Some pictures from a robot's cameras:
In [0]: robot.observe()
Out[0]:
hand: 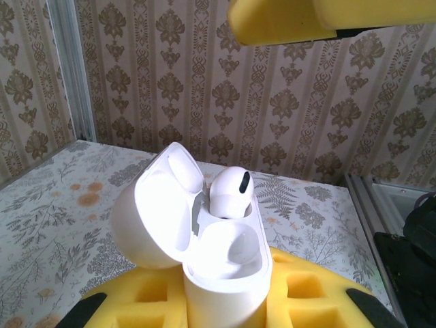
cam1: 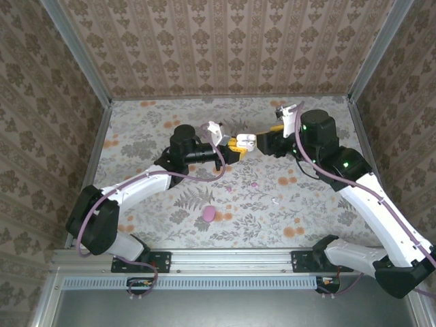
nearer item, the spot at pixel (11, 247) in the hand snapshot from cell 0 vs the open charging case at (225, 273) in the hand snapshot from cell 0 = the open charging case at (225, 273) in the hand snapshot from cell 0
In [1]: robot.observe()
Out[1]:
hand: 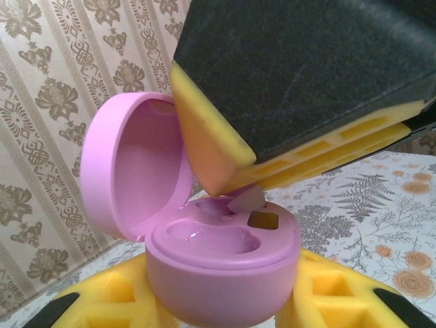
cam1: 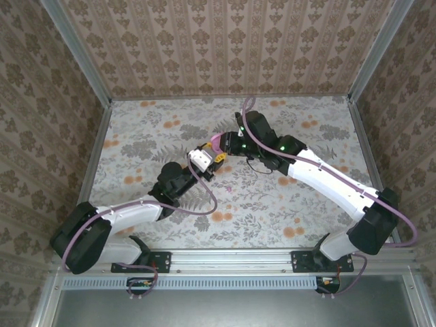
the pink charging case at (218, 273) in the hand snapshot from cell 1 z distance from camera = 0.052 m
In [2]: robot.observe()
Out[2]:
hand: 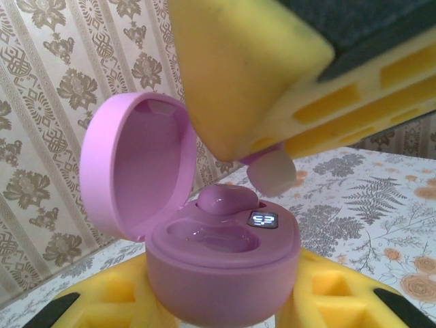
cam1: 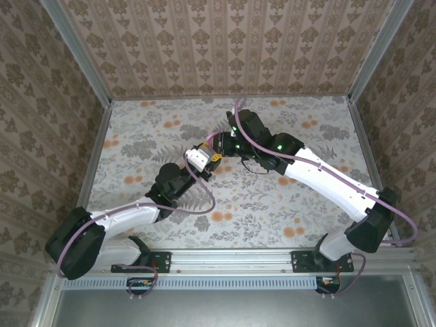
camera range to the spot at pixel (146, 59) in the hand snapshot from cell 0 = 0.638 m
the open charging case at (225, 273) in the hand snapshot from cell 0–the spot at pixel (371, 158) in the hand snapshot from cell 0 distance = 0.694 m
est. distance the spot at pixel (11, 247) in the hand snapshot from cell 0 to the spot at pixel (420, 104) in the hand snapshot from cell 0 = 0.814 m
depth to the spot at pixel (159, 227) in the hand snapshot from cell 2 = 0.069 m
